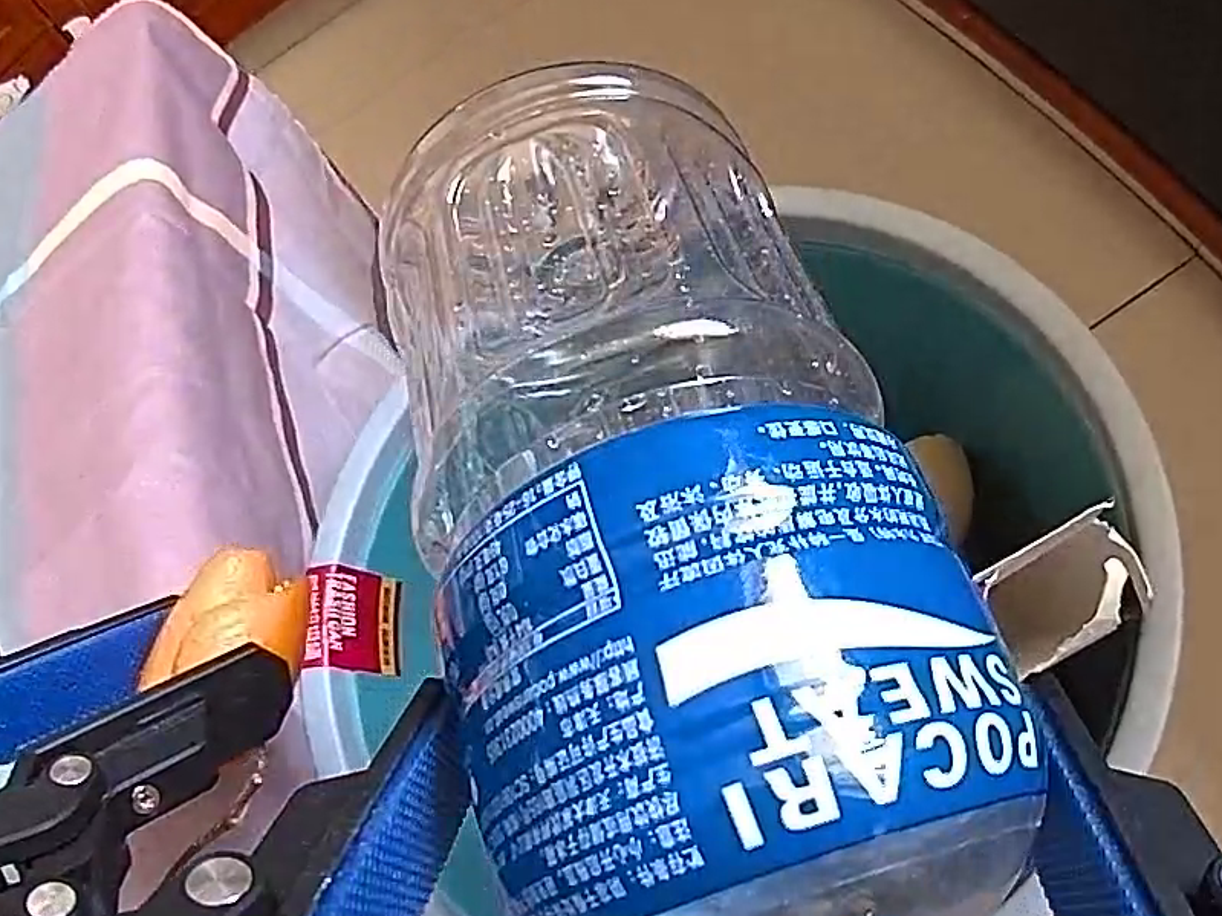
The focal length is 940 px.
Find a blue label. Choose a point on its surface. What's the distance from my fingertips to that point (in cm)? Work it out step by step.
Where the fingertips would meet: pixel (748, 716), depth ~ 12.9 cm
Blue label: pixel (722, 655), depth ~ 8.0 cm
Forward = object depth - fingertip depth = 8.0 - 12.9 = -4.9 cm
Right of the fingertips ~ -0.3 cm
Down from the fingertips ~ -1.9 cm
Straight-line distance = sqrt(forward**2 + right**2 + down**2) = sqrt((-4.9)**2 + (-0.3)**2 + (-1.9)**2) = 5.3 cm
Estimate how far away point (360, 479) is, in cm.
26.2
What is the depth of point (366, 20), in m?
1.139
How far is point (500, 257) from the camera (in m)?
0.114
